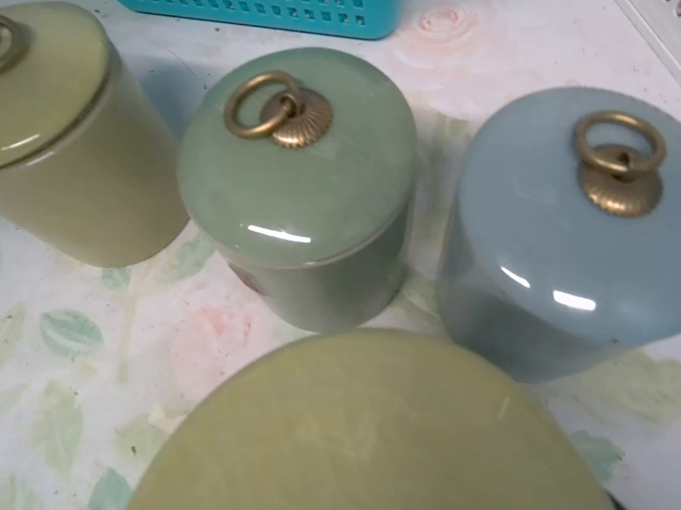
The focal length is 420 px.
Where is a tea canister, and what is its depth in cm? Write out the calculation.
Pixel: (595, 241)
Edges: (527, 96), (624, 348)
Size in the image = √((624 - 527)² + (348 - 96)²) = 270 px
True size ≈ 7.7 cm
Distance = focal length · true size / size in the image = 420 · 7.7 / 270 = 12.0 cm
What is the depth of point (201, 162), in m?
0.131
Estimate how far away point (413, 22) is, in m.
0.276
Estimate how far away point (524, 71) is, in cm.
25.4
